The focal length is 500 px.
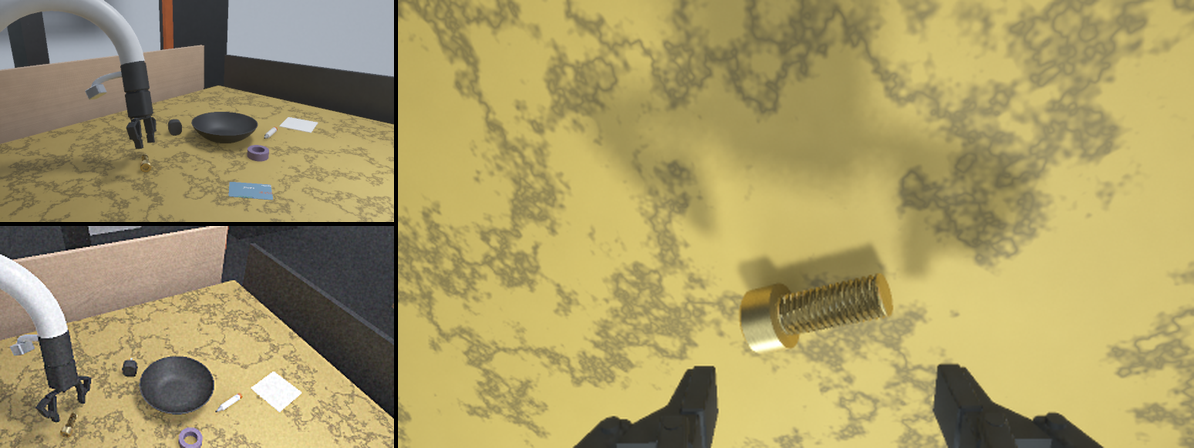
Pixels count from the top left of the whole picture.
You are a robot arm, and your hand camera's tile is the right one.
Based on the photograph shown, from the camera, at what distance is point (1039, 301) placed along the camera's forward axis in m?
0.174

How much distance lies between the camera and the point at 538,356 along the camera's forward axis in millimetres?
256

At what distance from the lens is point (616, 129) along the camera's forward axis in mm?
179

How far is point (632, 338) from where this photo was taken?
0.232 metres

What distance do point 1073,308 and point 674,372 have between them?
0.173m

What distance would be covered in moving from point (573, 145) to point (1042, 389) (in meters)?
0.203

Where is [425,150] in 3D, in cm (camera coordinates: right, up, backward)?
(-15.2, 3.0, -20.5)

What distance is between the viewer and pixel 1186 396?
179 mm

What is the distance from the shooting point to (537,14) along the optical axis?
0.541 ft

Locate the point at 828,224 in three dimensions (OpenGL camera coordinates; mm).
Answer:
(12, 0, -178)

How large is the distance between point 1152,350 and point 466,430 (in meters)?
0.369

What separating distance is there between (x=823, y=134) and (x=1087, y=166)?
8.0 centimetres

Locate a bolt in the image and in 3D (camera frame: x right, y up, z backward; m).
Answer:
[810,310], at (0.005, -0.031, -0.175)

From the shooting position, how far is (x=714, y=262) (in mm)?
199

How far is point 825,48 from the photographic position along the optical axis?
5.86 inches
